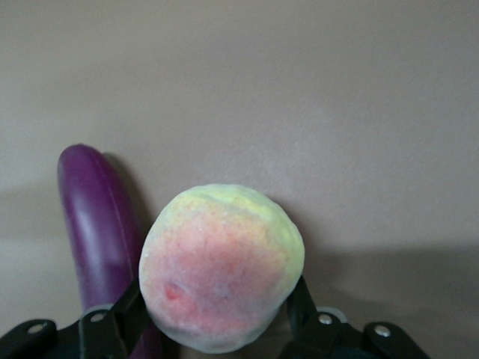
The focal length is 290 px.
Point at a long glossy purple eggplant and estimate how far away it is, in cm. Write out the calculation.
Position in the image: (105, 233)
Edge pixels: (67, 230), (136, 216)
Size in pixels = sqrt((136 - 67)^2 + (230 - 216)^2) = 70 px
Actual size: about 4.1 cm
Distance from the camera = focal length * actual size / size in pixels = 290 * 4.1 / 70 = 17.0 cm
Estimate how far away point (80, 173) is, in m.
0.178
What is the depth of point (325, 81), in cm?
17.5
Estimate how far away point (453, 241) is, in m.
0.143
